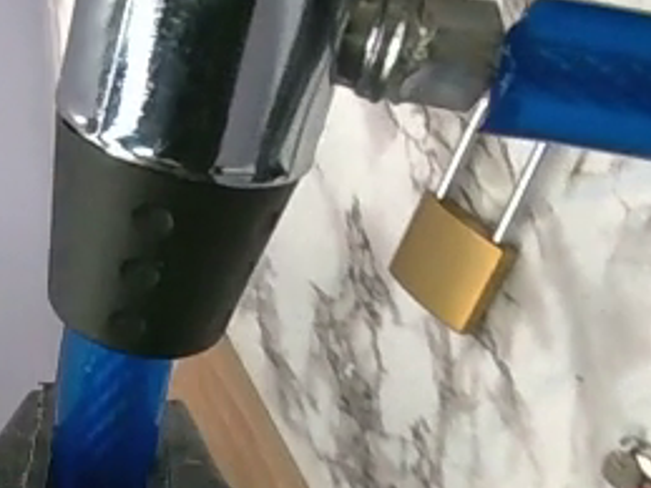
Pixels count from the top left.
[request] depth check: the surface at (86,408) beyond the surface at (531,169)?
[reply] No
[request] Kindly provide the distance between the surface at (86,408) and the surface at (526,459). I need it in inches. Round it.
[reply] Estimated: 15 in.
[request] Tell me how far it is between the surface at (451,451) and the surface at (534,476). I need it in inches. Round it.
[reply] It comes to 2 in.
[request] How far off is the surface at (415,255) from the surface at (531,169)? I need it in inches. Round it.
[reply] About 3 in, straight-line.
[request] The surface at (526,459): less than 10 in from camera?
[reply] No
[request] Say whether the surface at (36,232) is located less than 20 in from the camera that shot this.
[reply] No
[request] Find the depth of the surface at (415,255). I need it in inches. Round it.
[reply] About 19 in from the camera.
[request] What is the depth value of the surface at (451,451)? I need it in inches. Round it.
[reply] About 19 in from the camera.
